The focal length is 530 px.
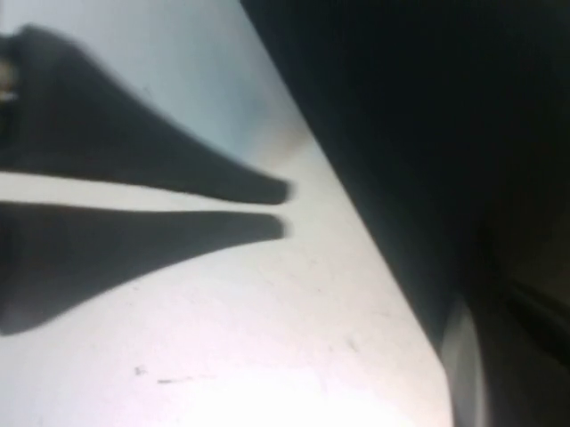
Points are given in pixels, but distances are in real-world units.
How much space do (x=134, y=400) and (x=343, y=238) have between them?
11.0 centimetres

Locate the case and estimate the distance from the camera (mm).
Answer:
(427, 133), 148 mm

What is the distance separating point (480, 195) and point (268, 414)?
108mm

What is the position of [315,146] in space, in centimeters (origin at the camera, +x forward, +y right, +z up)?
(16.1, 1.1, 2.2)

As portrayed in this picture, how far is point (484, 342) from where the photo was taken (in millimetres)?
90

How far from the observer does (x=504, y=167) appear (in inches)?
5.67

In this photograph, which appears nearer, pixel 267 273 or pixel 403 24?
pixel 403 24

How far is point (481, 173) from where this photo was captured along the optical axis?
146mm

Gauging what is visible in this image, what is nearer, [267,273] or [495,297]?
[495,297]

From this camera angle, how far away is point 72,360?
216mm

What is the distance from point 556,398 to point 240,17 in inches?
5.01

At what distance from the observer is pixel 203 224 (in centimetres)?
12.1

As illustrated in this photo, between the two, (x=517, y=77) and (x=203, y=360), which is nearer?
(x=517, y=77)

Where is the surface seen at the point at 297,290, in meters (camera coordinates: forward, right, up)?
(0.177, 0.006, -0.024)

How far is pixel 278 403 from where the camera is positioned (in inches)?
7.57

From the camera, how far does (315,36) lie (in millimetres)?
151

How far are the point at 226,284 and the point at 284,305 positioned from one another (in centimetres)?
2.2

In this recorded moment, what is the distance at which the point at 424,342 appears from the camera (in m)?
0.168
